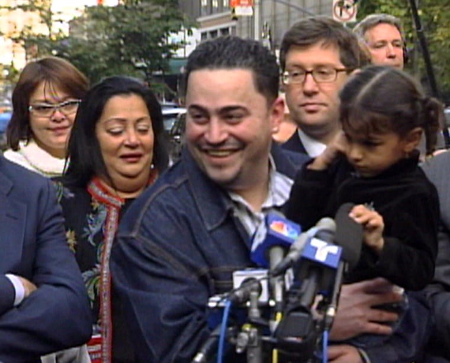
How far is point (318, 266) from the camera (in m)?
2.205
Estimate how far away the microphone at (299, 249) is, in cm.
220.1
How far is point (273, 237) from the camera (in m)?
2.344
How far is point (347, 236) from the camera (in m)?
2.314
